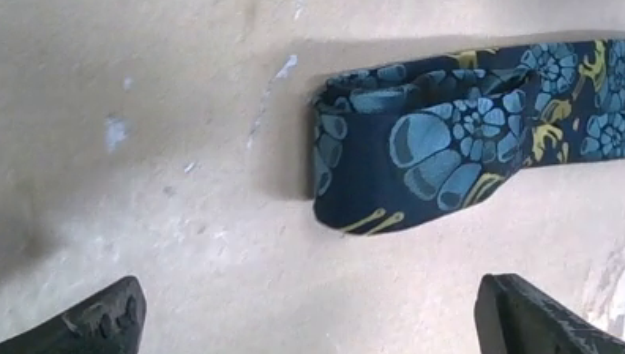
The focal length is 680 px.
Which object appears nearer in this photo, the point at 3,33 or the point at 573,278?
the point at 3,33

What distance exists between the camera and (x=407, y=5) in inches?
8.75

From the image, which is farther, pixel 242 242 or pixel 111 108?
pixel 242 242

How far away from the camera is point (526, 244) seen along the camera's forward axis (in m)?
0.298

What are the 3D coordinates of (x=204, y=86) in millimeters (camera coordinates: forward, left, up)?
(181, 28, 24)

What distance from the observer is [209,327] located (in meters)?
0.198

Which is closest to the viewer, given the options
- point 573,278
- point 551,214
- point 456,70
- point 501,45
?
point 456,70

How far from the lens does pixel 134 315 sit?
0.471 feet

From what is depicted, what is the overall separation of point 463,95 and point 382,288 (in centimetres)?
7.8

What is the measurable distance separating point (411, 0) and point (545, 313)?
0.134 metres

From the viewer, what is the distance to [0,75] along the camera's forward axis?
0.150m

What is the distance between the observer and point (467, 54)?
23.6 cm

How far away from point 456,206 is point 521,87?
0.048 m

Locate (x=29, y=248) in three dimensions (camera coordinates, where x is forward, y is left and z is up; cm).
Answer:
(16.2, 6.5, -1.7)

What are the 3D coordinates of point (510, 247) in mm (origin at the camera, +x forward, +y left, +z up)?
(290, -86, -31)

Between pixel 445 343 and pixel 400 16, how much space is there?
0.134 metres

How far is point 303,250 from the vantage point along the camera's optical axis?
0.215 m

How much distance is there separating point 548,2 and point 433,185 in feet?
0.420

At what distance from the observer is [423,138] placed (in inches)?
7.21

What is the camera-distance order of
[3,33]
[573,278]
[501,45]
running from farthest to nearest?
[573,278] > [501,45] > [3,33]

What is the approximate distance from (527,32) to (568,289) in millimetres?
138

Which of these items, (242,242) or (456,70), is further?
(456,70)

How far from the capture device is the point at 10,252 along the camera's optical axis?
15.9 cm
